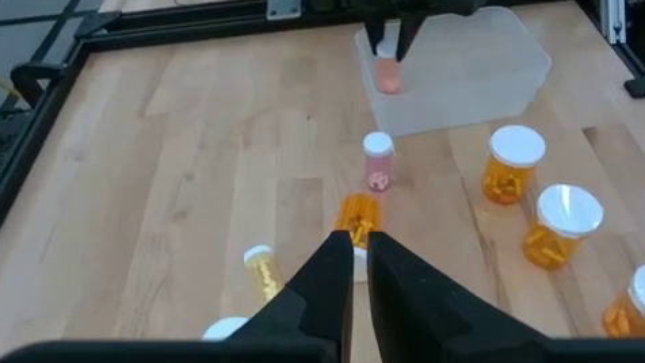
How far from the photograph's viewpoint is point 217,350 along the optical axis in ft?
0.117

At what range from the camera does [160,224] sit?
44.4 centimetres

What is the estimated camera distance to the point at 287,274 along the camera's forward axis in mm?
395

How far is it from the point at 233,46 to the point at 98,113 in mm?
205

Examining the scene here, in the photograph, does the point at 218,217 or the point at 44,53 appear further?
the point at 44,53

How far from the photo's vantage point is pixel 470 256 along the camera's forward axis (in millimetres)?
387

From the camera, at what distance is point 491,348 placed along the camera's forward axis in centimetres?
4.7

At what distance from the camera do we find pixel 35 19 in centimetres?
246.4

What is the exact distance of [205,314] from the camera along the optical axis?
1.240 ft

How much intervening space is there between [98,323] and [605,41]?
2.157 feet

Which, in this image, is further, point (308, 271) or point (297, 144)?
point (297, 144)

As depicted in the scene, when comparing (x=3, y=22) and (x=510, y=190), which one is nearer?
(x=510, y=190)

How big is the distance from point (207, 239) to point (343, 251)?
0.356 metres

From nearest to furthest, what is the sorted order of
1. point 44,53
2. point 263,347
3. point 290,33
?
point 263,347
point 290,33
point 44,53

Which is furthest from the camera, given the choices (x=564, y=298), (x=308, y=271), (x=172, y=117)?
(x=172, y=117)

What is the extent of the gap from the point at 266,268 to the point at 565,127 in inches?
13.72

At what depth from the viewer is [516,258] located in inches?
15.03

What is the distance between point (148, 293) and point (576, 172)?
16.74 inches

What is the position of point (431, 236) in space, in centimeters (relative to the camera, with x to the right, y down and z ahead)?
(10.0, 5.0, 40.4)

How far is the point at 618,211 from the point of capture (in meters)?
0.400

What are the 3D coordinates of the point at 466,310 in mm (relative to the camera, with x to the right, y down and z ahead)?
(22, 20, 67)

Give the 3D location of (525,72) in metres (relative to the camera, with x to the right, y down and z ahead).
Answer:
(0.203, -0.109, 0.437)

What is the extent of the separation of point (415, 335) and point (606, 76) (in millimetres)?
567
